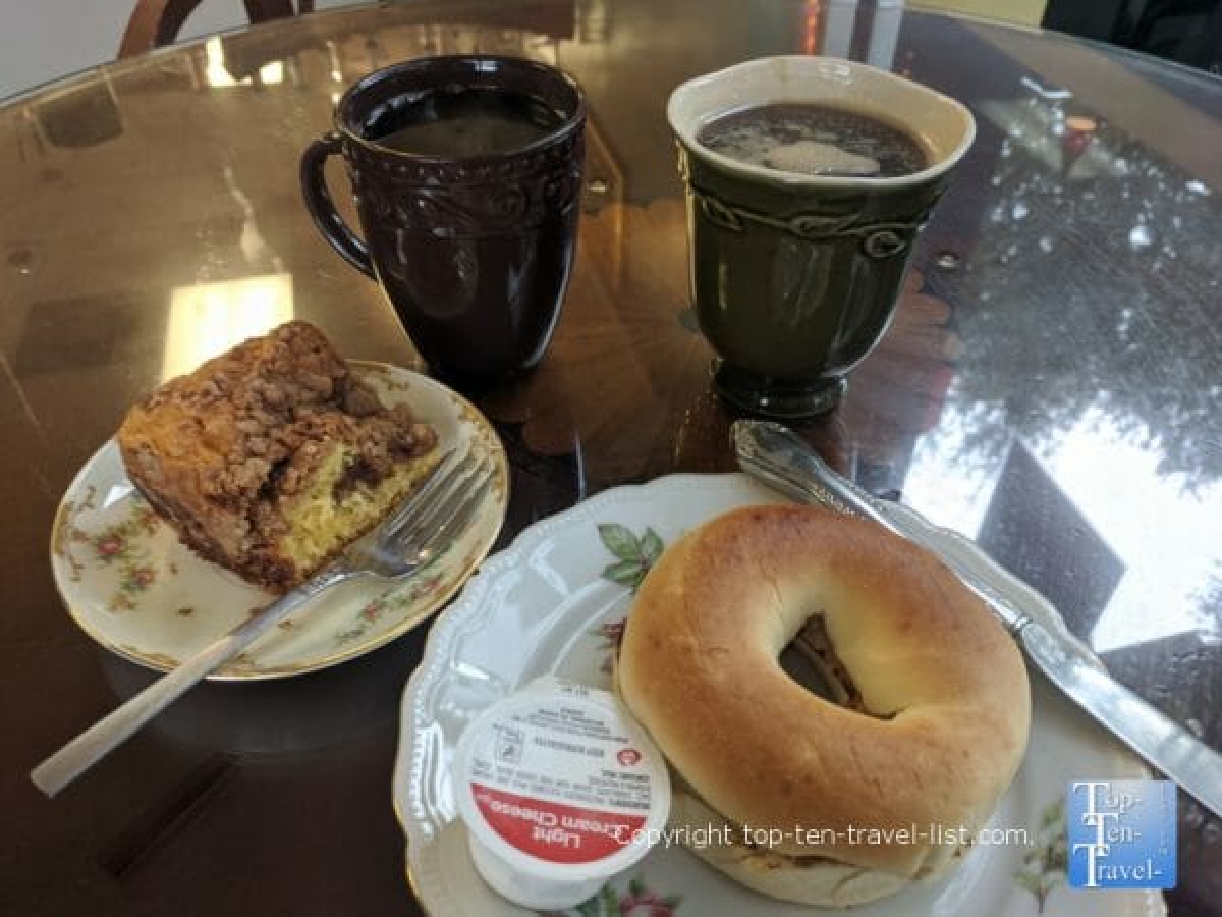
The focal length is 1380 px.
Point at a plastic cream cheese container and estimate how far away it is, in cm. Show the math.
Pixel: (559, 793)
Edges: (538, 909), (575, 685)
Size in the image = √((575 − 538)² + (909 − 685)²) = 227 px
Real size ≈ 5.8 cm
Depth = focal length × real size / size in the image = 1380 × 5.8 / 227 = 35.3 cm
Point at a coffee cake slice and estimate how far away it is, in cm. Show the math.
Pixel: (273, 457)
Edges: (123, 457), (432, 453)
Size in the image = √((432 − 123)² + (457 − 453)²) = 309 px
Real size ≈ 9.8 cm
Depth = focal length × real size / size in the image = 1380 × 9.8 / 309 = 43.8 cm
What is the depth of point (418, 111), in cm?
48.1
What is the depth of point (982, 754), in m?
0.357
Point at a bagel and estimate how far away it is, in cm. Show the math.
Pixel: (807, 742)
Edges: (669, 551), (966, 840)
Size in the image = √((966 − 669)² + (840 − 551)²) = 414 px
Real size ≈ 11.1 cm
Depth = focal length × real size / size in the image = 1380 × 11.1 / 414 = 37.0 cm
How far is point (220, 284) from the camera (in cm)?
56.5
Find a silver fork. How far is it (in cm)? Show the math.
Pixel: (365, 555)
Edges: (35, 783), (491, 469)
Size in the image = √((491 − 35)² + (783 − 469)²) = 554 px
Real size ≈ 17.6 cm
Depth = focal length × real size / size in the image = 1380 × 17.6 / 554 = 43.8 cm
